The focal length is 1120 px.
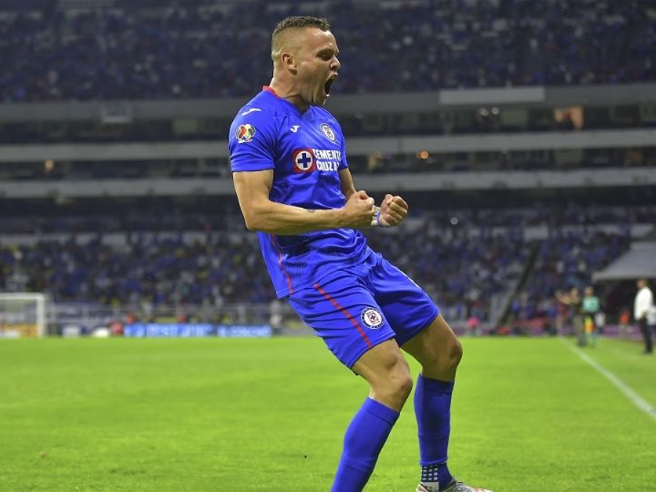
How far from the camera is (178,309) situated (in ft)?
185

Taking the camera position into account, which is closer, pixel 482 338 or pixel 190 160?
pixel 482 338

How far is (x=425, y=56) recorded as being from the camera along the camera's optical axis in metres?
72.0

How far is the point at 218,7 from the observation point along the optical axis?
255 ft

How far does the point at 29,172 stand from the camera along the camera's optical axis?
248ft

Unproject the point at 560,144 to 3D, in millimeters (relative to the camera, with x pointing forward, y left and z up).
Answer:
(68627, -14345, 6264)

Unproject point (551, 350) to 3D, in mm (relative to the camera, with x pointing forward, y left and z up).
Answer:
(34510, -6929, -3233)

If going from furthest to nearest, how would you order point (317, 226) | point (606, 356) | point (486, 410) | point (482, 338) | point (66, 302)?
point (66, 302) → point (482, 338) → point (606, 356) → point (486, 410) → point (317, 226)

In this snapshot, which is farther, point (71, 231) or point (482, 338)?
point (71, 231)

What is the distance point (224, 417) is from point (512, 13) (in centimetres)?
6360

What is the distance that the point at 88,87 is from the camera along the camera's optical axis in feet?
237

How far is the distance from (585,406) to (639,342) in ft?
98.6

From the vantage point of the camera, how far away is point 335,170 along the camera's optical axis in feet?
18.9

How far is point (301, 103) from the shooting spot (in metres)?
5.76

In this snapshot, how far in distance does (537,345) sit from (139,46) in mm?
44045

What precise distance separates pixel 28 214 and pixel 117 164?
22.1 feet

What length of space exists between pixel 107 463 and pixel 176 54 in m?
67.2

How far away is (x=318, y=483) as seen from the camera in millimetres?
7672

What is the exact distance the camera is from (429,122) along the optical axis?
72.0 m

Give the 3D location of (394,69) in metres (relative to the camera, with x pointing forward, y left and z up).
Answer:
(71.70, -4.29, 11.29)

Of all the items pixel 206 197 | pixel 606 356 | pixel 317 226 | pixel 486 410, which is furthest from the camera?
pixel 206 197

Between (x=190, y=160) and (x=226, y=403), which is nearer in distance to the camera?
(x=226, y=403)

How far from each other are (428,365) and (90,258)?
6212 centimetres
